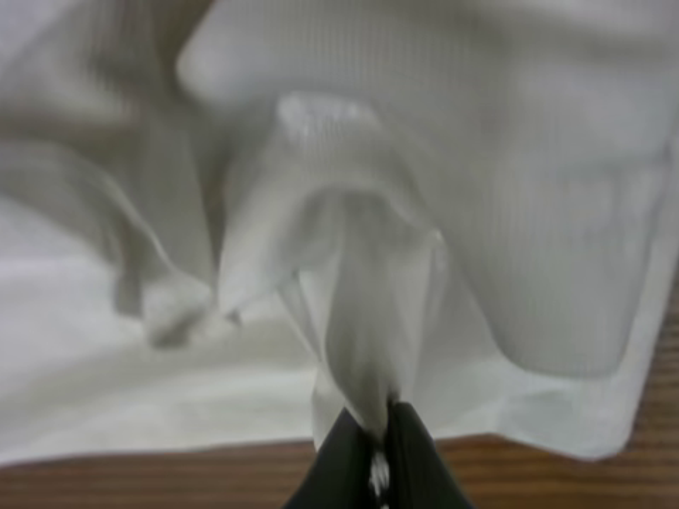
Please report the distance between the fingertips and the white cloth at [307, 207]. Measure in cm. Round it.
5
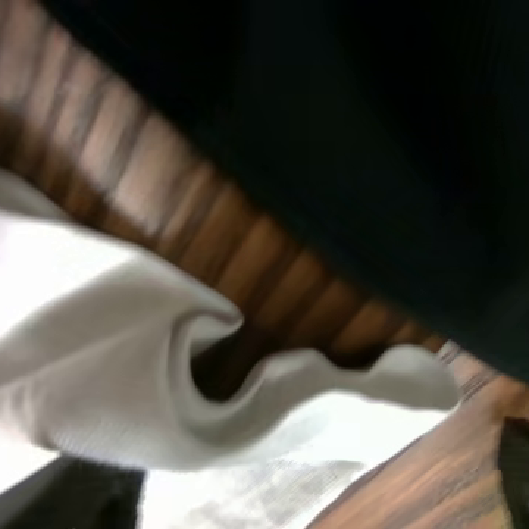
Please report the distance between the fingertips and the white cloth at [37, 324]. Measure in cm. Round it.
6
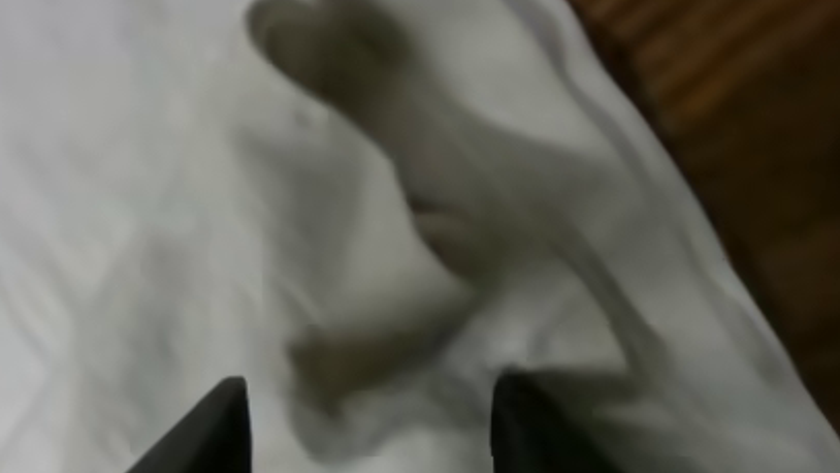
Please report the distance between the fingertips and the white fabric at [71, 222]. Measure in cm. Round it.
8
